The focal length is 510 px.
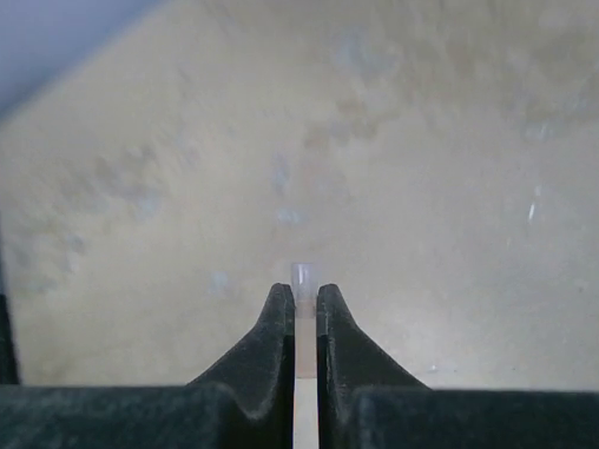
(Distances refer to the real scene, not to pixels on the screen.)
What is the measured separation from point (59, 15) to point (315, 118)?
1.162ft

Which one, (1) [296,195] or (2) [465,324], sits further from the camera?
(1) [296,195]

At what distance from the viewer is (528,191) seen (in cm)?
30.6

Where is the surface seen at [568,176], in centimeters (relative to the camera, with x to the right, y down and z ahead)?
(16.1, -2.9, 30.0)

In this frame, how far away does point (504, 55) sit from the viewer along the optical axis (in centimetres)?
35.5

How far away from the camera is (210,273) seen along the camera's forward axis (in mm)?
372

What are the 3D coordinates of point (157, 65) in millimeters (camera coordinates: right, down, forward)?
(-139, -155, 505)

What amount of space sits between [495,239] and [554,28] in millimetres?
163

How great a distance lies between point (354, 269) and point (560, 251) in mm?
122

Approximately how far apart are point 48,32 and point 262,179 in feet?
1.170

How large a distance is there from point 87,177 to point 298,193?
0.721ft

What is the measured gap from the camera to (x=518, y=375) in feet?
0.868

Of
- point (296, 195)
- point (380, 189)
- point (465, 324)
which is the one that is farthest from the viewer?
point (296, 195)

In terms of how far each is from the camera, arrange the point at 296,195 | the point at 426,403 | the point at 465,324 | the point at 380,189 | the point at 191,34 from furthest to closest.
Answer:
the point at 191,34
the point at 296,195
the point at 380,189
the point at 465,324
the point at 426,403

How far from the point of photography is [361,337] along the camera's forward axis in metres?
0.101

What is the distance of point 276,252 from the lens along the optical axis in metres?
0.358

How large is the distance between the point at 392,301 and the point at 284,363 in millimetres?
231

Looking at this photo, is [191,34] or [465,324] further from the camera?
[191,34]

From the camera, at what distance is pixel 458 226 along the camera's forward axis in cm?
31.4

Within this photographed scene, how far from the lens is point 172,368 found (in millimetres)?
350

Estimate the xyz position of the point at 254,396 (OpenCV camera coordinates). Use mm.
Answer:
(-6, 24, 71)

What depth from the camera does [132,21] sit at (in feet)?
1.937

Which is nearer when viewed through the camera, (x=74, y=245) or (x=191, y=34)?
(x=74, y=245)
